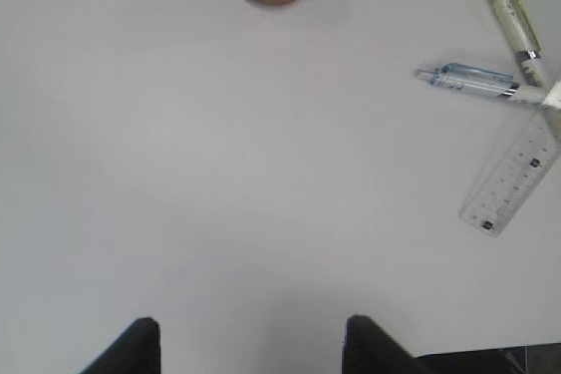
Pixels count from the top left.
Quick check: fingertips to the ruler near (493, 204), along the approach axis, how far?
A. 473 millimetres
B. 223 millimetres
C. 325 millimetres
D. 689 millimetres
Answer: B
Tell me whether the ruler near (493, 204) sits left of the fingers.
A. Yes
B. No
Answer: B
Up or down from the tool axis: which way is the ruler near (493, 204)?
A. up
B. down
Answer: B
